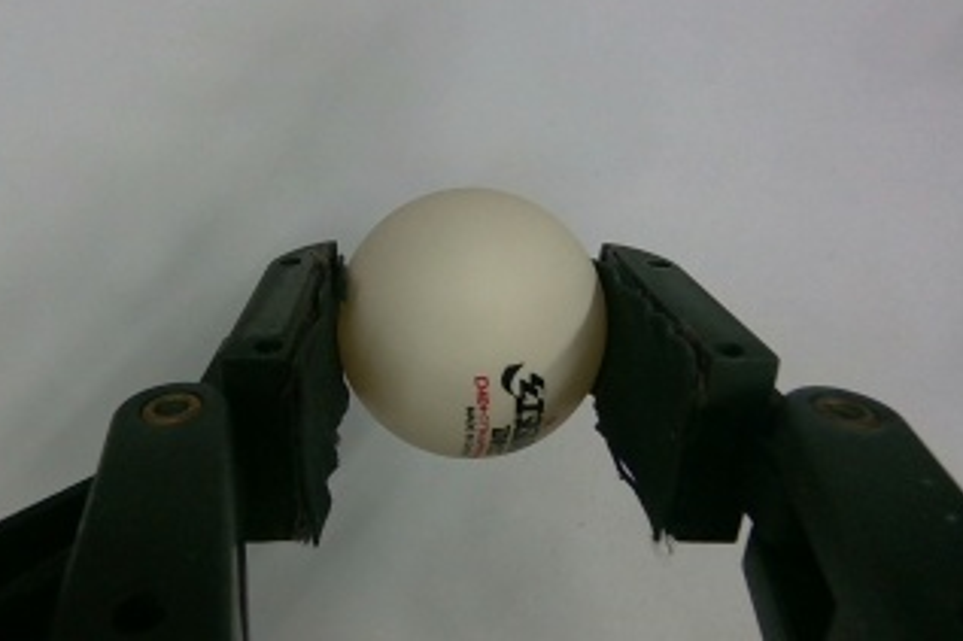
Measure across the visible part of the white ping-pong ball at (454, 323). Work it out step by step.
Actual size ≈ 3.4 cm
Opposite edges: (338, 323), (606, 323)
Apparent size = 606 - 338 = 268 px
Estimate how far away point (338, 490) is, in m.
0.169
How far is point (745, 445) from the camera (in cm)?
6.5
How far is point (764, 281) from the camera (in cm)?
18.5
